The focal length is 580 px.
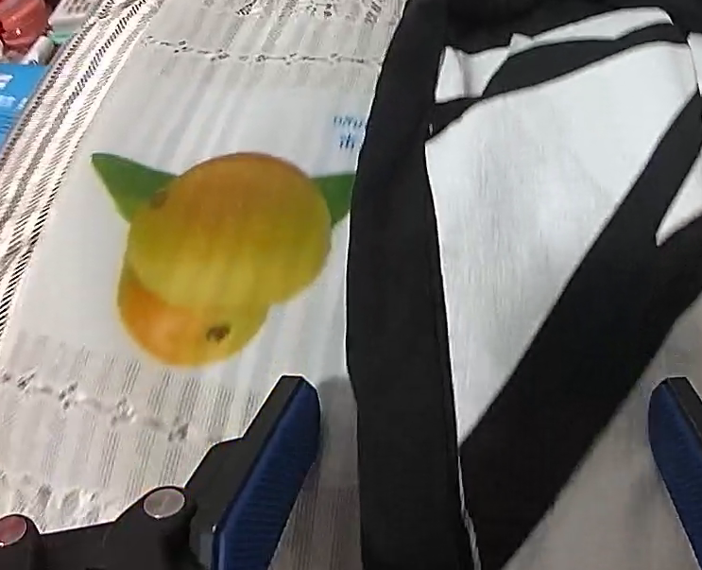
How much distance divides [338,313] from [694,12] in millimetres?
173

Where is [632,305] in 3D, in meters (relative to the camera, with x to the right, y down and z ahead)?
(0.061, 0.005, 0.116)

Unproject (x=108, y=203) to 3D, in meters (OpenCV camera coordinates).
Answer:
(-0.070, -0.021, 0.154)

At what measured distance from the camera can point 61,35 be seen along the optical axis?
42.9cm

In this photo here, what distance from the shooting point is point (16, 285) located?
0.472 ft

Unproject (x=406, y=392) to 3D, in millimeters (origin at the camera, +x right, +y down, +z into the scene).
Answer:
(11, 22, 119)

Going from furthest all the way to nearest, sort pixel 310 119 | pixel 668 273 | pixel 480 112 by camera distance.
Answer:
pixel 310 119 > pixel 480 112 > pixel 668 273

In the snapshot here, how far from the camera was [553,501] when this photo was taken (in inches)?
4.24

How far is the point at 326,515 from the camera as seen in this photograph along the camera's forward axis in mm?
116

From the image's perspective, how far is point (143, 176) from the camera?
158mm

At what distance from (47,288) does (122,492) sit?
5.8cm

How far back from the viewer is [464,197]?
132 millimetres

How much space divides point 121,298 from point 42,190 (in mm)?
50

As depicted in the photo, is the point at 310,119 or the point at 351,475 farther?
the point at 310,119

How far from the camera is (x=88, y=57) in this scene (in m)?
0.186

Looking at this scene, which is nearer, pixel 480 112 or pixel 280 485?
pixel 280 485

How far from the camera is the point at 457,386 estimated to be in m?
0.117

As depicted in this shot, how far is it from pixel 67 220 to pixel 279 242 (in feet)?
0.211

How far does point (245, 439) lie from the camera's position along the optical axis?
3.86 inches

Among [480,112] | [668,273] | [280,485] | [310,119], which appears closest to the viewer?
[280,485]

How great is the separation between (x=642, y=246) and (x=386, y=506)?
0.080 meters

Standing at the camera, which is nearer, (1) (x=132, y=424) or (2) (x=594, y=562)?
(2) (x=594, y=562)

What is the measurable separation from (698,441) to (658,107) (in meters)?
0.097
